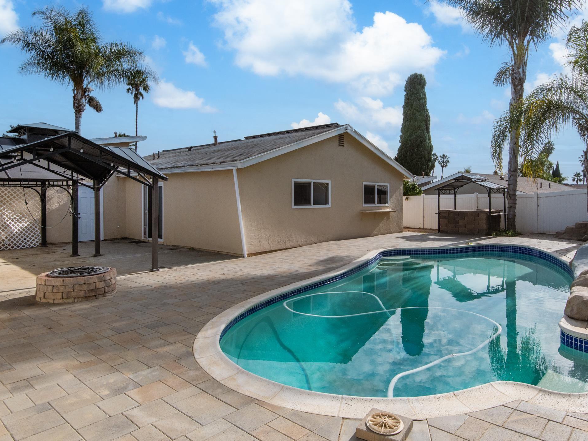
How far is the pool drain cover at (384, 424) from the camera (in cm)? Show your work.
Edge pixels: (366, 421), (403, 427)
Physical size: about 24.0 cm
Size in the image = sqrt((403 - 366)^2 + (427 - 421)^2) = 37 px
Focal length: about 410 px
Distance from the camera = focal length * physical size / size in the image = 410 * 24.0 / 37 = 265.9 cm
